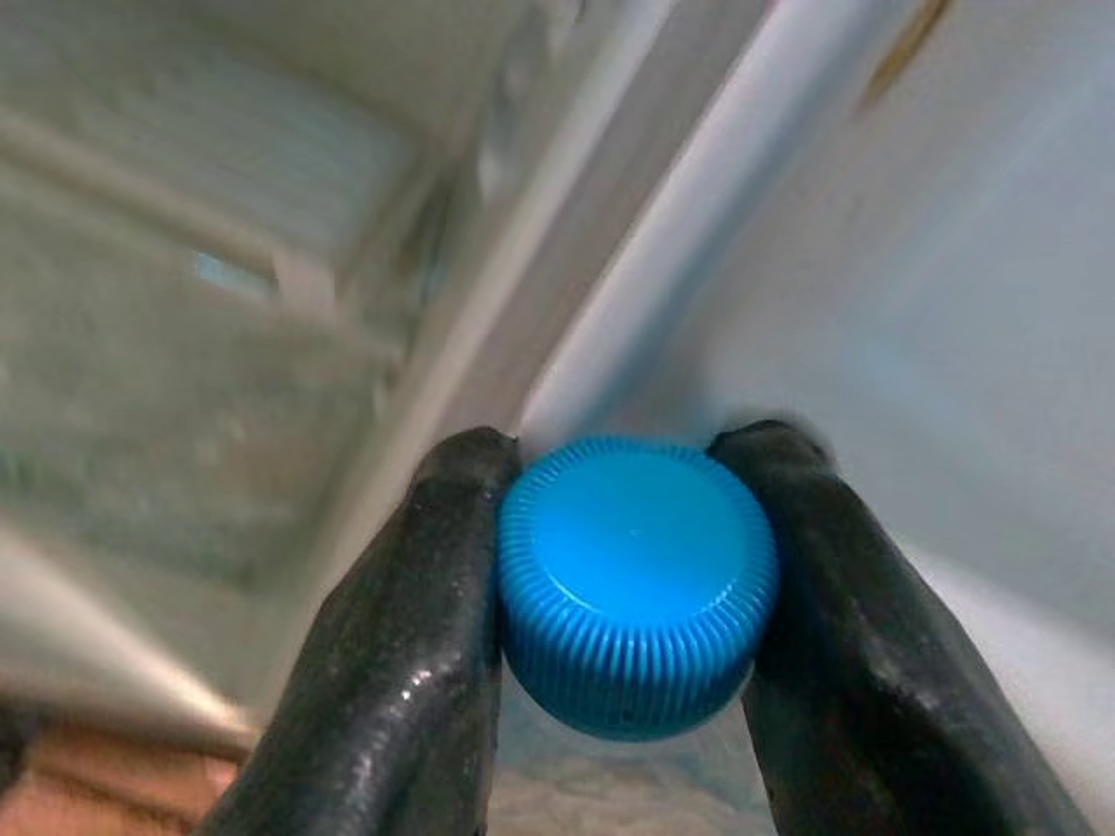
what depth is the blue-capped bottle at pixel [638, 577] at The blue-capped bottle at pixel [638, 577] has a depth from the camera of 6.7 centimetres.
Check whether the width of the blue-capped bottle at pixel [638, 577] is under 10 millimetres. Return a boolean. false
